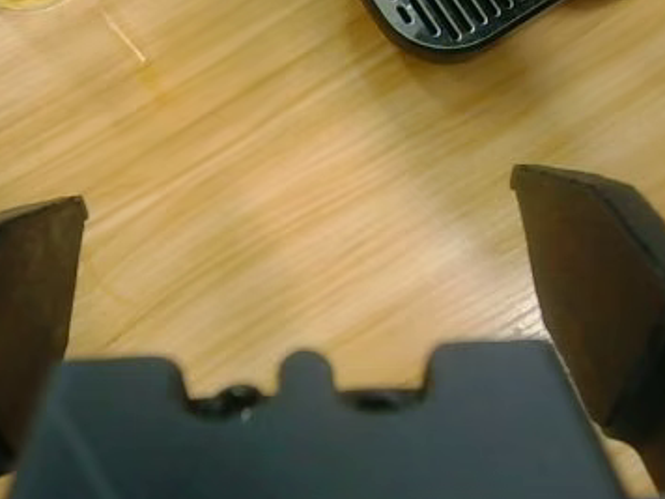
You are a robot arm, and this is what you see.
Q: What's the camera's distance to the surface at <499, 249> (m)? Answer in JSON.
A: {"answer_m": 0.237}
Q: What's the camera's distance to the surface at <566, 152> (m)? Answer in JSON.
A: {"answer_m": 0.241}
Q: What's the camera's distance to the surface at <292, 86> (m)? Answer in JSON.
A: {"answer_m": 0.235}
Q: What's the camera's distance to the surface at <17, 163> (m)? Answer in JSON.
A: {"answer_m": 0.225}
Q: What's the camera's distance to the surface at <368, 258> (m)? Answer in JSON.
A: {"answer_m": 0.233}
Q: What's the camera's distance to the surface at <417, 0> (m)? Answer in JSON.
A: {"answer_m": 0.217}
